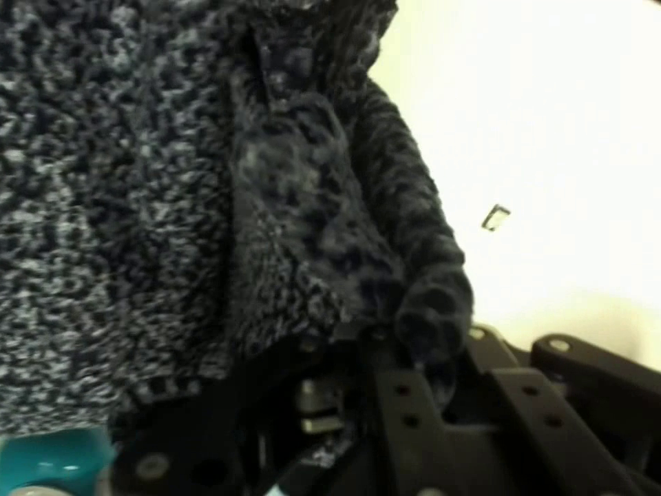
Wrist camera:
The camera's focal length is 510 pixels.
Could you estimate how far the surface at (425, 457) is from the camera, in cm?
8.0 centimeters, roughly.
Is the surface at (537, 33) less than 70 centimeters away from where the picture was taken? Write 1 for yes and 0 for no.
1
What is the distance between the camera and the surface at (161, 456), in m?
It's roughly 0.085 meters from the lens.
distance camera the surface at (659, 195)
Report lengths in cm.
I'd say 48.0 centimeters.
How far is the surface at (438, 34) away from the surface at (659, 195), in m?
That's roughly 0.268 meters.
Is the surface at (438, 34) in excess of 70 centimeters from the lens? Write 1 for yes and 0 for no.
0
